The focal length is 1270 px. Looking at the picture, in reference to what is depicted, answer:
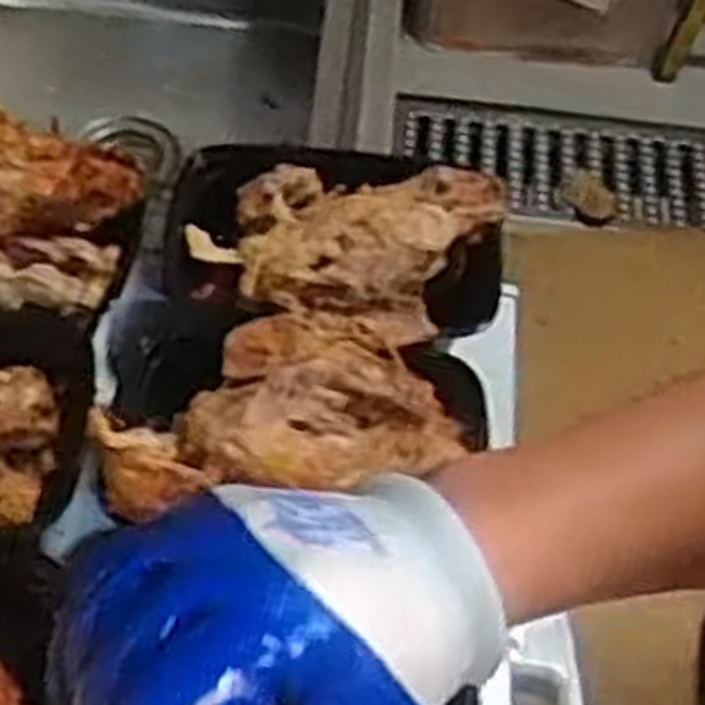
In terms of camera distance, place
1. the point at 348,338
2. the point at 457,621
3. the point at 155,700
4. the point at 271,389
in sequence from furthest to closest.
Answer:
the point at 348,338
the point at 271,389
the point at 457,621
the point at 155,700

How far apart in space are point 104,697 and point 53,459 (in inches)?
16.05

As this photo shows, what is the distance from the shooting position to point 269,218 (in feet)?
2.67

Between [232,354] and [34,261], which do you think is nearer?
[232,354]

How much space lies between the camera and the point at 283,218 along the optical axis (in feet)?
2.63

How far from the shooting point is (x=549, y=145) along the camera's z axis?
2751 mm

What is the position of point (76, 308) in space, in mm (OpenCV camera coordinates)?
(-176, -28, 811)

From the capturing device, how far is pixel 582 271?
2.24 metres

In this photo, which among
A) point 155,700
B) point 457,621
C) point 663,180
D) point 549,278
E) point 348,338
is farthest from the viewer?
point 663,180

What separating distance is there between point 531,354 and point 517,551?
1743mm

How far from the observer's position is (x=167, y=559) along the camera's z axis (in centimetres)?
38.1

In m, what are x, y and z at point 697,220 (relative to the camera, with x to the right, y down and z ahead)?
(0.721, -0.277, 2.653)

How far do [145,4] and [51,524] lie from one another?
99.0 centimetres

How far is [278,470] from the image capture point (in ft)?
2.20

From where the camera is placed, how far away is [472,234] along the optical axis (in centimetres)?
80.5

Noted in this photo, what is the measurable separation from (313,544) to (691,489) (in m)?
0.16

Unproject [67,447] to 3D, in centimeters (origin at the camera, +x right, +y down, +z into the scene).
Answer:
(-16.9, 5.6, 76.1)

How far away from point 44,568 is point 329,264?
23.5 cm

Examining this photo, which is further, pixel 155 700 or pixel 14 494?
pixel 14 494

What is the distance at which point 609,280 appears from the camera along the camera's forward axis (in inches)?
88.17

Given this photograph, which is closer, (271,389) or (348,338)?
(271,389)

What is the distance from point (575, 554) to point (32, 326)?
0.46m

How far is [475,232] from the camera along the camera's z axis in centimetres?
80.2
